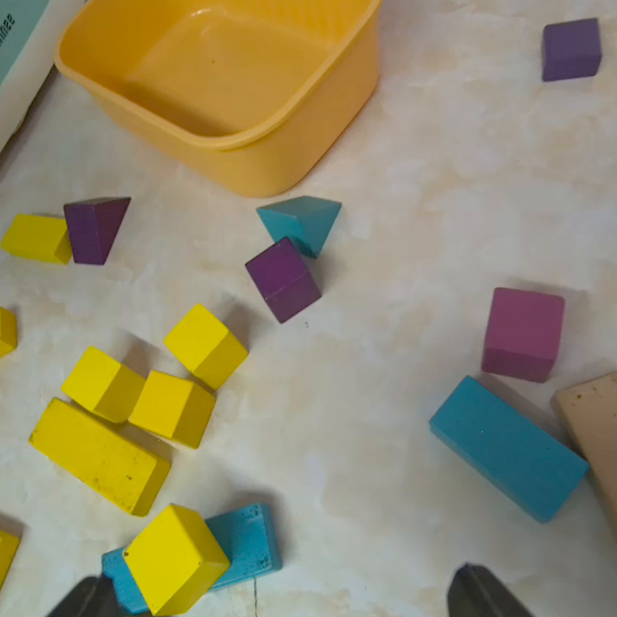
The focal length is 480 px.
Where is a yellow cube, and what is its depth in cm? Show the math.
Location: (174, 555)
Edge pixels: (143, 531), (204, 592)
Size in the image = √((204 − 143)² + (592 − 531)²) = 86 px
Real size ≈ 3.8 cm
Depth = focal length × real size / size in the image = 480 × 3.8 / 86 = 21.2 cm
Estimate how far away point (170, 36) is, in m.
0.438
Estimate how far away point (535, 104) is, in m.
0.301
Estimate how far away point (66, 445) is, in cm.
28.4
